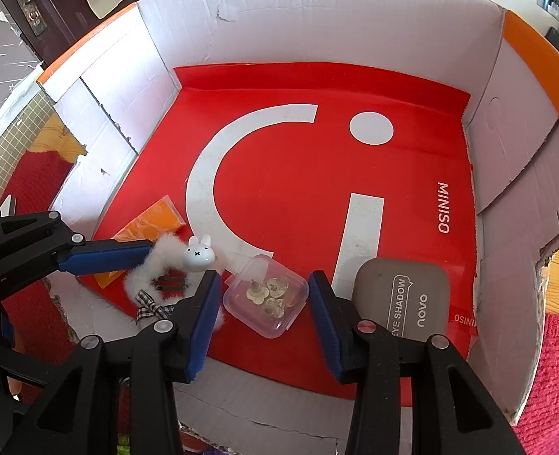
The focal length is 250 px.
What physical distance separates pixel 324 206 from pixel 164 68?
0.192 m

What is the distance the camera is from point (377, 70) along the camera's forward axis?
14.8 cm

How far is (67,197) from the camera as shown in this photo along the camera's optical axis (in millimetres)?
130

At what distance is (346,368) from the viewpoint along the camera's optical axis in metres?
0.067

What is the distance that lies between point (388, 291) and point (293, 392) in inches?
2.54

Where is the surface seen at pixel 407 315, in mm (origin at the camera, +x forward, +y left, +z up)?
(93, -54, -38)

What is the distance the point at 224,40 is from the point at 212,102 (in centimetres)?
5.6

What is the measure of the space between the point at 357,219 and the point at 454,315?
0.255 ft

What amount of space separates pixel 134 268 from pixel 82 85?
13.1 centimetres

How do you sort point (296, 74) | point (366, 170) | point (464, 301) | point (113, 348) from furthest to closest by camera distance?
point (296, 74)
point (366, 170)
point (464, 301)
point (113, 348)

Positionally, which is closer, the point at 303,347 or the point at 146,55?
the point at 303,347

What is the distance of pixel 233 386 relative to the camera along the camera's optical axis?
0.354 ft

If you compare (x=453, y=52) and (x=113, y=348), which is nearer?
(x=113, y=348)

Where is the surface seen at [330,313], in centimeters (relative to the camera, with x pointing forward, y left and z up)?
(8.7, -1.9, -3.1)

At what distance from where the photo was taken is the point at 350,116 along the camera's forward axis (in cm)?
16.7

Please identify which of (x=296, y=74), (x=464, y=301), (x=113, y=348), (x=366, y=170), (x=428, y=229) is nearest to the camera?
(x=113, y=348)

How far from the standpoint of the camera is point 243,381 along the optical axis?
0.357 ft

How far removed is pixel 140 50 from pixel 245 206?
164 millimetres

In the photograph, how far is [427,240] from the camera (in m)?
0.125

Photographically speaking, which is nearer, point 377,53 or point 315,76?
point 377,53

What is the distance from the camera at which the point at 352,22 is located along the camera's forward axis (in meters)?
0.121

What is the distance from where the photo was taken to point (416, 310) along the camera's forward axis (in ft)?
0.305

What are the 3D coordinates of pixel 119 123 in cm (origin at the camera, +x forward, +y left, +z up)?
(15.9, 12.4, 8.0)
